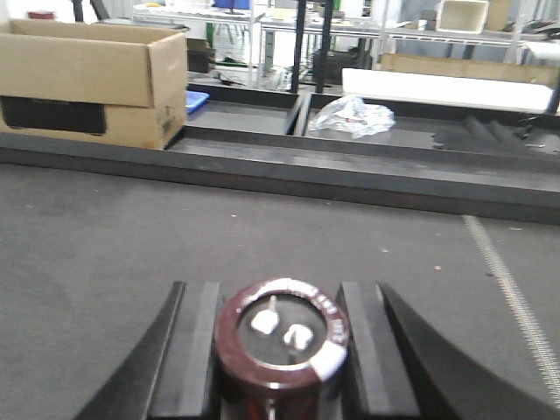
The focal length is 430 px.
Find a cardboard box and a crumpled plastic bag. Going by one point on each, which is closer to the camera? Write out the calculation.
Cardboard box: at (87, 74), depth ≈ 93.3 cm
Crumpled plastic bag: at (351, 115), depth ≈ 164.6 cm
Compare the depths: 93.3 < 164.6
Closer to the camera: cardboard box
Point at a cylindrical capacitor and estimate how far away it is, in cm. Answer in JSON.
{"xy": [283, 338], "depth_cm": 9.4}
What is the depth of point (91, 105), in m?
0.973
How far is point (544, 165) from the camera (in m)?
1.162
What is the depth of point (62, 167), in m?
1.022
